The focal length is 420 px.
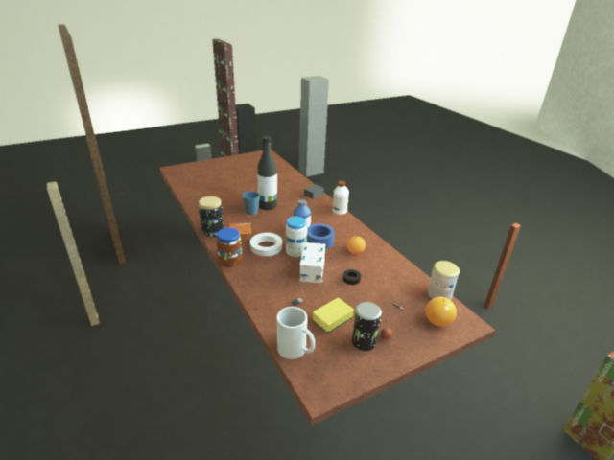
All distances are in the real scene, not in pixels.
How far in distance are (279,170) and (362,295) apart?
0.984 metres

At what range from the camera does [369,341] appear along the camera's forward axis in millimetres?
1111

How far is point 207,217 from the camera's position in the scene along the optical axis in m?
1.528

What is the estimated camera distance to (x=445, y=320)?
1180 millimetres

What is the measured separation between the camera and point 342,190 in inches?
67.33

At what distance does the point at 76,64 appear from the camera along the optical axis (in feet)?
7.464

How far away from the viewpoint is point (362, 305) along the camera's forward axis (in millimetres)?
1108

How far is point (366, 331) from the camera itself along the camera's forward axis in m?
1.090

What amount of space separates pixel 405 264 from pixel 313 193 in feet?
1.842

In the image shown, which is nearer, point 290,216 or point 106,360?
point 290,216

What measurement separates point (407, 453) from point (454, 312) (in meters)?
1.022

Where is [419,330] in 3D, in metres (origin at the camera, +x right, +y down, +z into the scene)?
(0.320, 0.285, 1.207)

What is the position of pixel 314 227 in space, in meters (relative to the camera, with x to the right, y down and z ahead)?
(0.027, -0.009, 1.578)

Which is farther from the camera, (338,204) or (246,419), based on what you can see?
(246,419)

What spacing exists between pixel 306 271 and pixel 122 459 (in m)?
1.245

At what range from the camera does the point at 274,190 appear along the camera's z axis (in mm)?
1735

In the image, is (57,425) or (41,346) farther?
(41,346)
